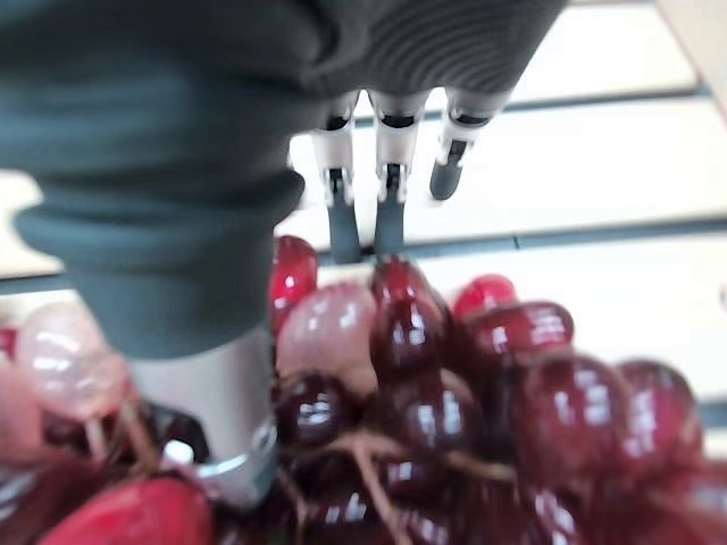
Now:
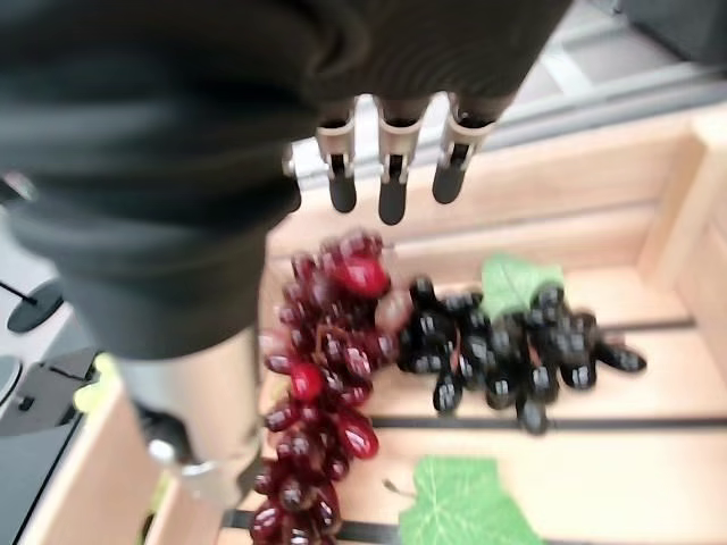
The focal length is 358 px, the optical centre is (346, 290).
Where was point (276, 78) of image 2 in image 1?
on the gripper
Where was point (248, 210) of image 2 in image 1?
on the gripper
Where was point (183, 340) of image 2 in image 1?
on the gripper
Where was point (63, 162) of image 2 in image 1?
on the gripper
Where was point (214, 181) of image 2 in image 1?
on the gripper
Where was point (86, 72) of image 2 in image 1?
on the gripper
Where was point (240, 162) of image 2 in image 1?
on the gripper
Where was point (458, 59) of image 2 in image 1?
on the gripper
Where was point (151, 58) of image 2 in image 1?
on the gripper
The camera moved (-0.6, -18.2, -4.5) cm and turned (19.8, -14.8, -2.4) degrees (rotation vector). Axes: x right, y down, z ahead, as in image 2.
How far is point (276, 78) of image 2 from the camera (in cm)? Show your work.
Same point in image 1: it moves with the camera, so can't triangulate
Estimated depth ~ 4.9 cm
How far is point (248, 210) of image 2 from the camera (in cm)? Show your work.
Same point in image 1: it moves with the camera, so can't triangulate
Estimated depth ~ 5.7 cm
